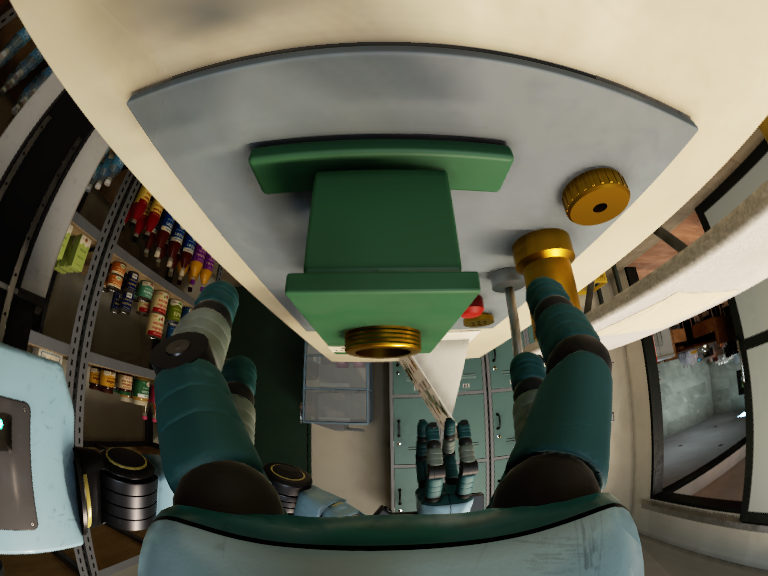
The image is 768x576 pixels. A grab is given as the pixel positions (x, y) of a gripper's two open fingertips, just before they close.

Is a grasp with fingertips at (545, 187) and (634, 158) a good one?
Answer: No

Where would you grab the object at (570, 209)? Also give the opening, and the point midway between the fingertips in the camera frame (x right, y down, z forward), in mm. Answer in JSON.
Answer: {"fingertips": [[553, 210], [635, 176]], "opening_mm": 82, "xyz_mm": [176, -79, 212]}

